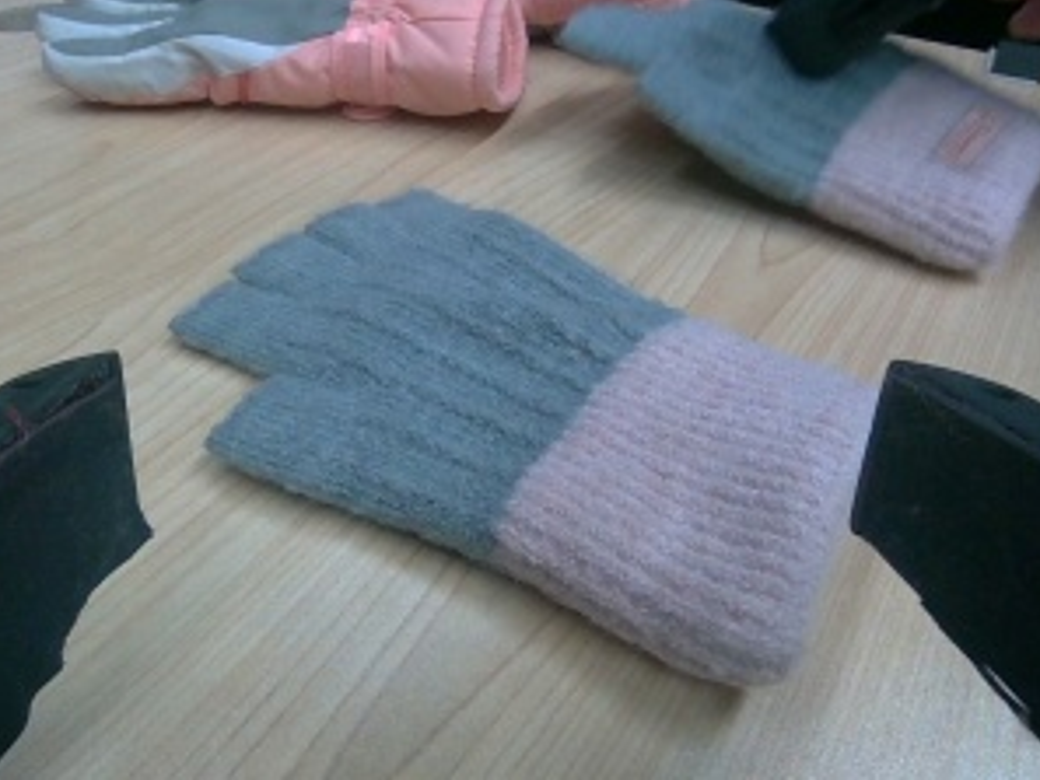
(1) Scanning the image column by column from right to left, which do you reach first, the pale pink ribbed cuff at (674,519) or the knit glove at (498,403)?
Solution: the pale pink ribbed cuff
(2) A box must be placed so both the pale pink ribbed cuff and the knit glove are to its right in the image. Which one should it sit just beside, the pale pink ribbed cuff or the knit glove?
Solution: the knit glove
